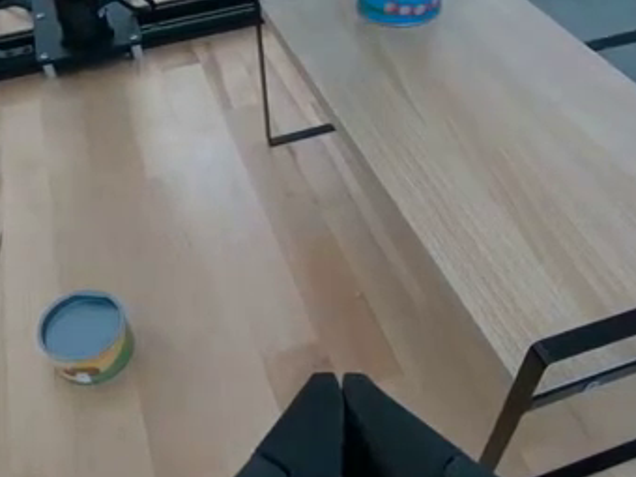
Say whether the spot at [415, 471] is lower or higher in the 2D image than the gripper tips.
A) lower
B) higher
A
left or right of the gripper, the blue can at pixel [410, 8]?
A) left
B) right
B
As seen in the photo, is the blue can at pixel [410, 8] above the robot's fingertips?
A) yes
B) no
A
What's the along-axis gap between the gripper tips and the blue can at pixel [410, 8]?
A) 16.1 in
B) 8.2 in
A
